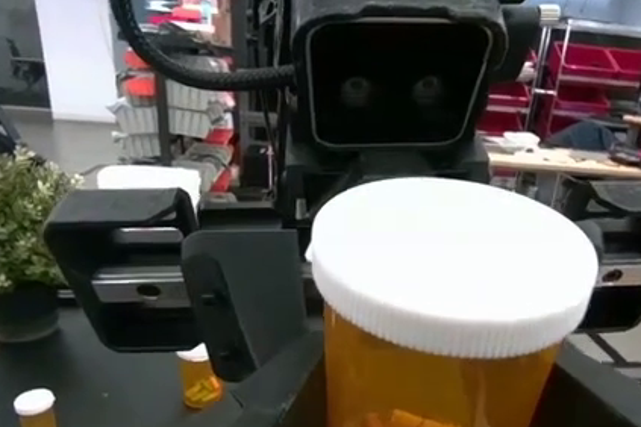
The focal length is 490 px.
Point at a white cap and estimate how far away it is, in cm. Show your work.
Position in the image: (453, 267)
Edge pixels: (311, 244), (592, 291)
Apparent size = √((592 − 311)² + (291 − 244)²) = 285 px
Real size ≈ 4.2 cm
Distance = focal length × real size ÷ apparent size = 490 × 4.2 ÷ 285 = 7.2 cm
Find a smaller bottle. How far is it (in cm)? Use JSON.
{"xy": [35, 400], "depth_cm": 40.3}
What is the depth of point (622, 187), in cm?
14.0
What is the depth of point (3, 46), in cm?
410.6
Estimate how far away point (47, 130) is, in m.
4.075
